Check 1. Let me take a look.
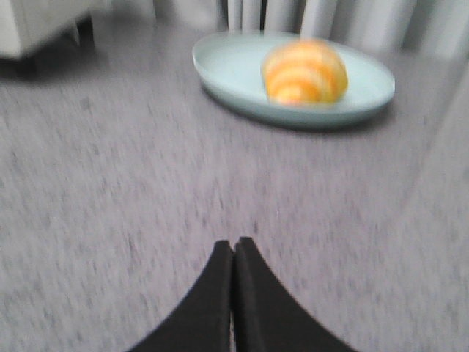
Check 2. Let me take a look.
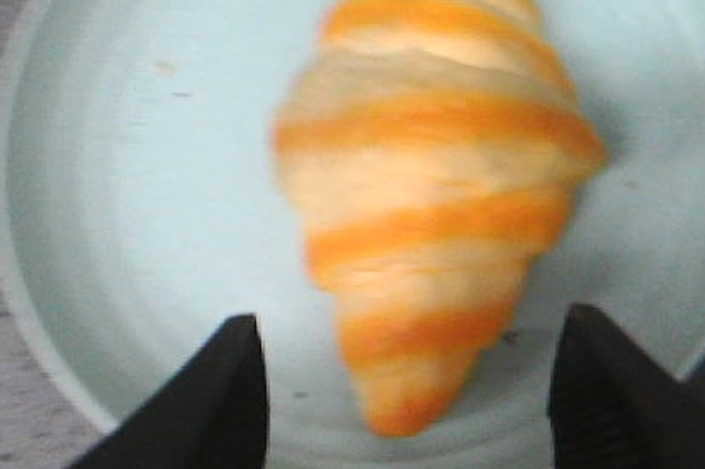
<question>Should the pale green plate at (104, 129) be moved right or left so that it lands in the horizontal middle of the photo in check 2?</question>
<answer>right</answer>
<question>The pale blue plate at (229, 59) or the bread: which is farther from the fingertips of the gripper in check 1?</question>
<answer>pale blue plate</answer>
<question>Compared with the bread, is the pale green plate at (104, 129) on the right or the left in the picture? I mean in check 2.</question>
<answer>left</answer>
